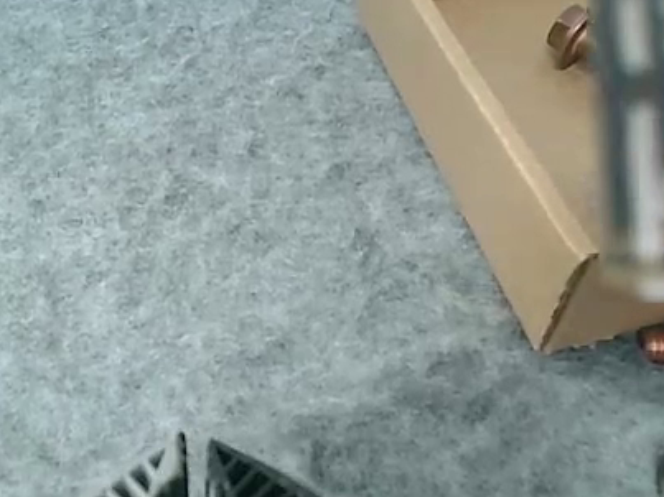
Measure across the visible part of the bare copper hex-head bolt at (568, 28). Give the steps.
Physical size: about 1.6 cm
Endpoints: (566, 9), (573, 63)
Apparent size = sqrt((573 - 566)^2 + (63 - 9)^2) = 54 px
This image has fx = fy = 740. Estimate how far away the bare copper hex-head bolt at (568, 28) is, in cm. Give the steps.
Distance = focal length * physical size / apparent size = 740 * 1.6 / 54 = 21.9 cm
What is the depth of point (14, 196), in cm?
21.9
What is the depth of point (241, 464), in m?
0.122
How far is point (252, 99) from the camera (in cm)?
23.0
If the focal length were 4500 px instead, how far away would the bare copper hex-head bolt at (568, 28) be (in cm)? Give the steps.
Distance = focal length * physical size / apparent size = 4500 * 1.6 / 54 = 133.3 cm
